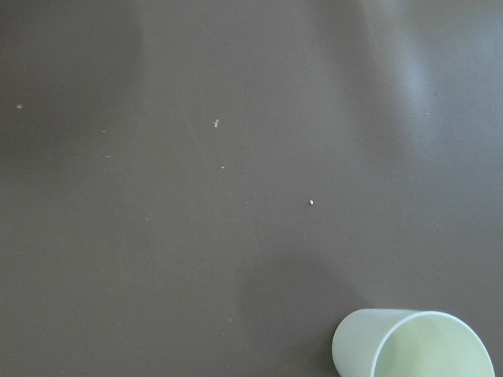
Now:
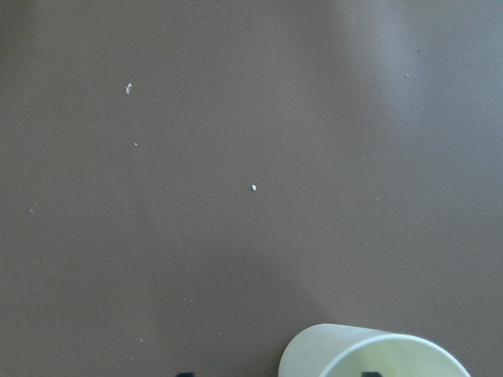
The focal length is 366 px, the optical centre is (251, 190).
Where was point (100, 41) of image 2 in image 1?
[192, 85]
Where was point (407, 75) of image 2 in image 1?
[427, 114]
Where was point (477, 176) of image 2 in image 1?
[480, 195]
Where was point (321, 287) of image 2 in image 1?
[362, 280]
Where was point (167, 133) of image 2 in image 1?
[245, 159]
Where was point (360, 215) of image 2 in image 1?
[391, 225]
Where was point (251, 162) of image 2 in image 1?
[309, 183]
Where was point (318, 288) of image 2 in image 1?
[360, 281]
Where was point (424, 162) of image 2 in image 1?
[440, 184]
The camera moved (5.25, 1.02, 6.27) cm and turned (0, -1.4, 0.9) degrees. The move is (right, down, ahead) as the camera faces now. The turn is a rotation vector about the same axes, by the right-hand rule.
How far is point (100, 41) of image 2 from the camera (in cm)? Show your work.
In image 1: (192, 85)
Lens distortion: small
Without the rotation = (192, 85) rotated by (0, 1.4, -0.9) degrees = (200, 86)
Shift in x = 200 − 100 = 100 px
Pixels from centre = 200 − 251 = -51 px
Depth = (focal length × move right − pixels from centre × move ahead) / shift = (366 × 5.25 − (-51) × 6.27) / 100 = (1921.5 − (-319.77)) / 100 = 2241.27 / 100 = 22.4 cm
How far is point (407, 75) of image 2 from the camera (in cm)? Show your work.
In image 1: (427, 114)
Lens distortion: small
Without the rotation = (427, 114) rotated by (0, 1.4, -0.9) degrees = (437, 110)
Shift in y = 110 − 75 = 35 px
Pixels from centre = 110 − 190 = -80 px
Depth = (focal length × move down − pixels from centre × move ahead) / shift = (366 × 1.02 − (-80) × 6.27) / 35 = (373.32 − (-501.6)) / 35 = 874.92 / 35 = 25.0 cm
